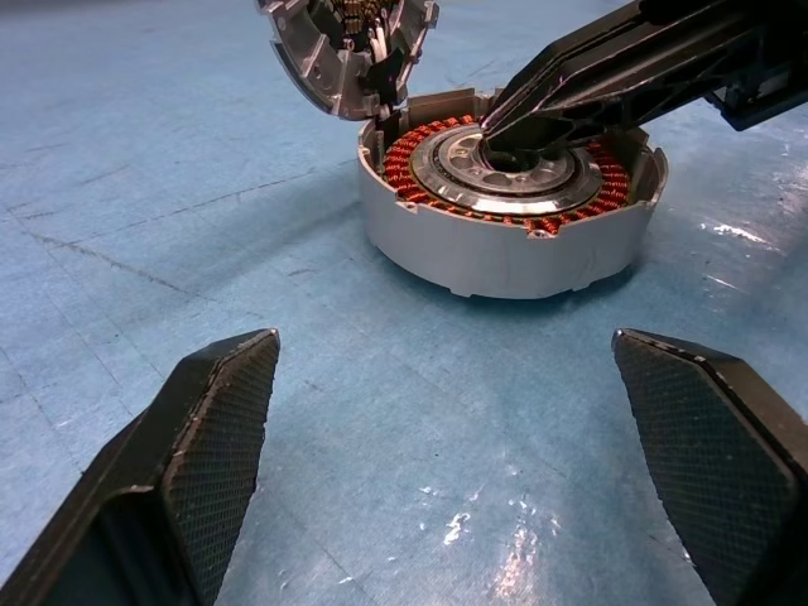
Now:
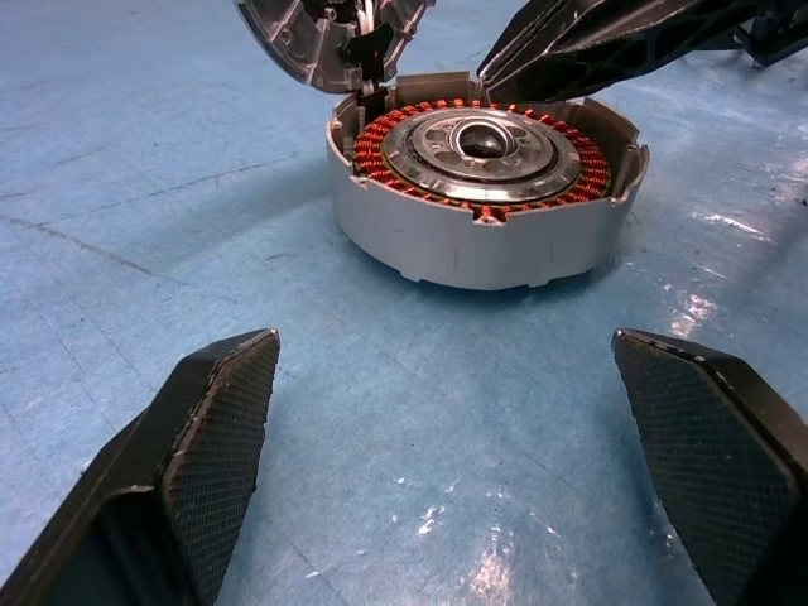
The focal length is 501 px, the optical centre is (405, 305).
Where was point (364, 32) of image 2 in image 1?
[378, 59]
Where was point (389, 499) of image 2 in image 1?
[416, 507]
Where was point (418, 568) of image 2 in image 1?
[446, 574]
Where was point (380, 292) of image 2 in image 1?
[400, 306]
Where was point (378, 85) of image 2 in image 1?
[392, 108]
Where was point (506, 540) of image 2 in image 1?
[530, 547]
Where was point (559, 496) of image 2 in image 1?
[579, 504]
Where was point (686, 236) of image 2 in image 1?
[696, 247]
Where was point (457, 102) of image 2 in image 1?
[467, 119]
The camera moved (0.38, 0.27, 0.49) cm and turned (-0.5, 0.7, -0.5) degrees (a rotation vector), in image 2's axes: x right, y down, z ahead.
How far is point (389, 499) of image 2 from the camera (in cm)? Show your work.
Match in image 1: (416, 507)
Lens distortion: small
Corrected for the turn = (416, 507) rotated by (0.5, -0.7, 0.5) degrees = (408, 502)
Shift in x = 408 - 389 = 19 px
Pixels from centre = 408 - 405 = 3 px
Depth = (focal length * move right - pixels from centre * move ahead) / shift = (501 * 0.38 - 3 * 0.49) / 19 = (190.38 - 1.47) / 19 = 188.91 / 19 = 9.9 cm
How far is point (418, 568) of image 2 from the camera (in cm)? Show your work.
Match in image 1: (446, 574)
Lens distortion: small
Corrected for the turn = (446, 574) rotated by (0.5, -0.7, 0.5) degrees = (437, 568)
Shift in x = 437 - 418 = 19 px
Pixels from centre = 437 - 405 = 32 px
Depth = (focal length * move right - pixels from centre * move ahead) / shift = (501 * 0.38 - 32 * 0.49) / 19 = (190.38 - 15.68) / 19 = 174.7 / 19 = 9.2 cm
